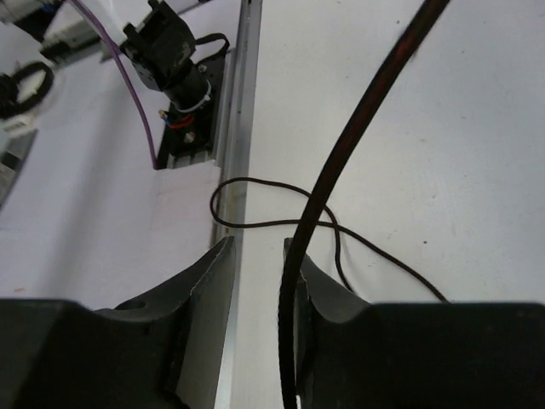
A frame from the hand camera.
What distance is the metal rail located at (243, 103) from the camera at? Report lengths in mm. roughly 502mm
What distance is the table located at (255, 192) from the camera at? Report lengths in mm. roughly 400mm
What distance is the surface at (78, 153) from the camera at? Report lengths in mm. roughly 620mm
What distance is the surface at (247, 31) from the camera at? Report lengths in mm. roughly 595mm
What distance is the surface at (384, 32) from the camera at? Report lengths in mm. roughly 438mm
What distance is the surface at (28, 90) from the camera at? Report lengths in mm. roughly 776mm
